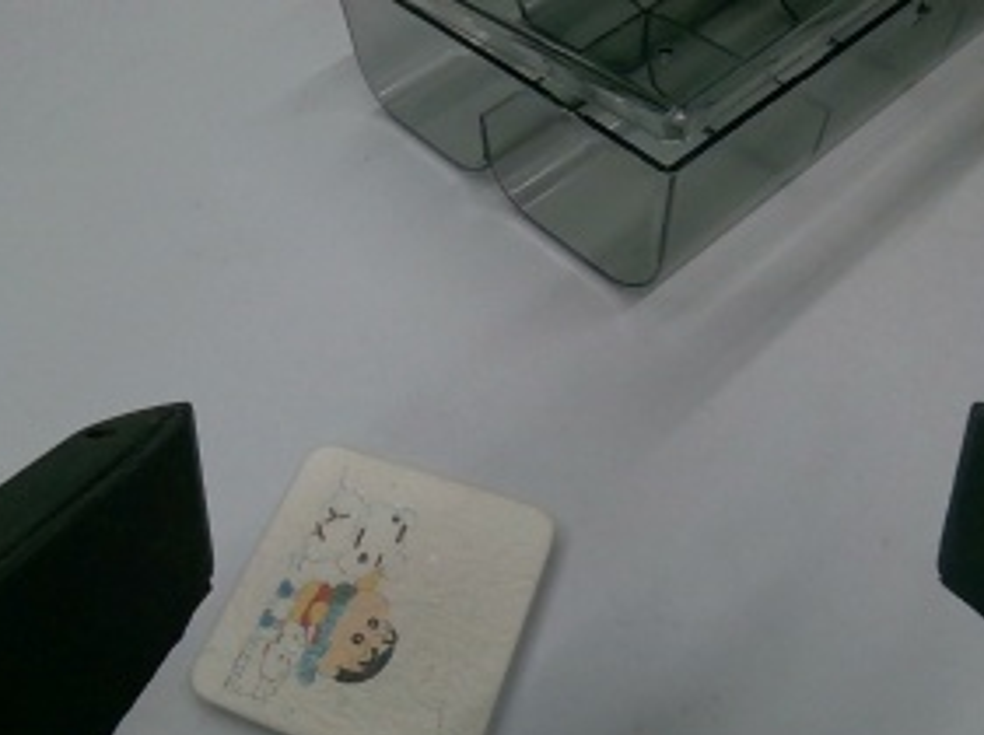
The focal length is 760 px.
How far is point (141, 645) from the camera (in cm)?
7.8
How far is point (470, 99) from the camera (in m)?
0.190
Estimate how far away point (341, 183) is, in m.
0.220
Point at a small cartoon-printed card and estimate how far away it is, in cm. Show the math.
Position in the image: (355, 656)
Opposite edges: (254, 562), (509, 660)
Size in pixels = sqrt((509 - 254)^2 + (660 - 562)^2) = 273 px
Real size ≈ 5.6 cm
Depth = focal length * real size / size in pixels = 760 * 5.6 / 273 = 15.6 cm
